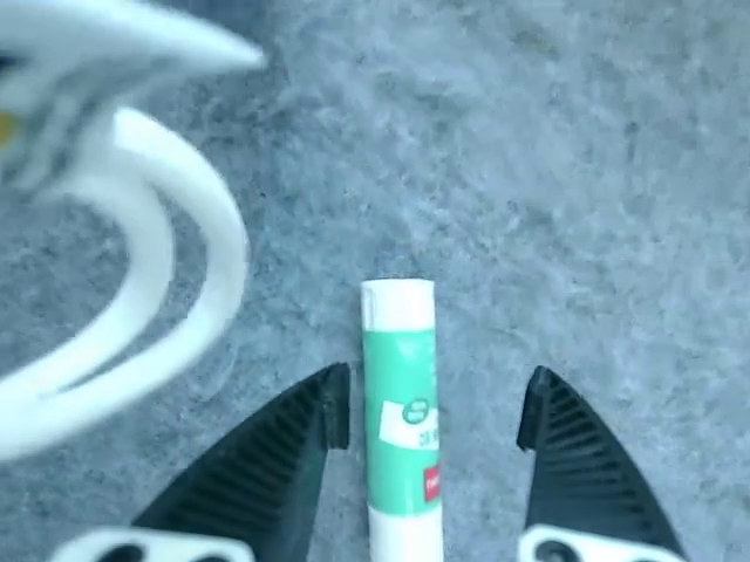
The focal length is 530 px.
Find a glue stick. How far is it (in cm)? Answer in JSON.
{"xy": [404, 506], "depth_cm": 13.5}
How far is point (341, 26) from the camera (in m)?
0.154
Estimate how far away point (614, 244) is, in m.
0.159
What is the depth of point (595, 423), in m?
0.104
